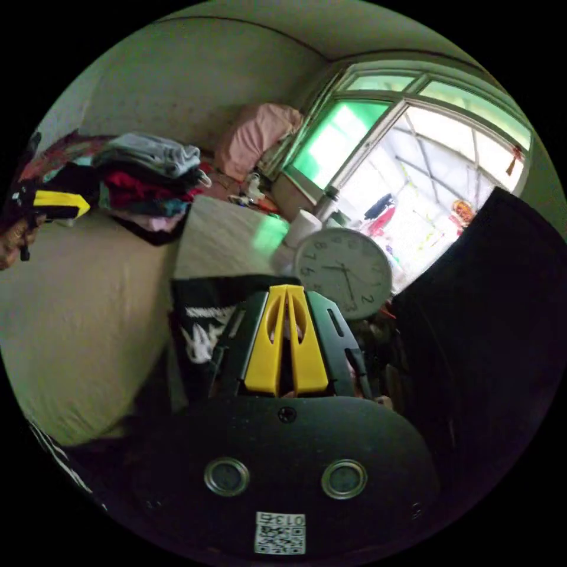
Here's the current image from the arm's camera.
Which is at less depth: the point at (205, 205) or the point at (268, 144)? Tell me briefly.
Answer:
Should be the point at (205, 205).
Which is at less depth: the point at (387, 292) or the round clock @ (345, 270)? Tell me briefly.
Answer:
Should be the point at (387, 292).
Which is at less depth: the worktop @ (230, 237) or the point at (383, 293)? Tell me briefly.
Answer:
Should be the point at (383, 293).
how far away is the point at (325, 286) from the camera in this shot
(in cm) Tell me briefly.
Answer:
That's 53.3 centimetres.
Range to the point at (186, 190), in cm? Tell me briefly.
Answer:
Looks like 45.1 centimetres.
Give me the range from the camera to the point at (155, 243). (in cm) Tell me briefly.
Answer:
Maybe 43.0 centimetres.
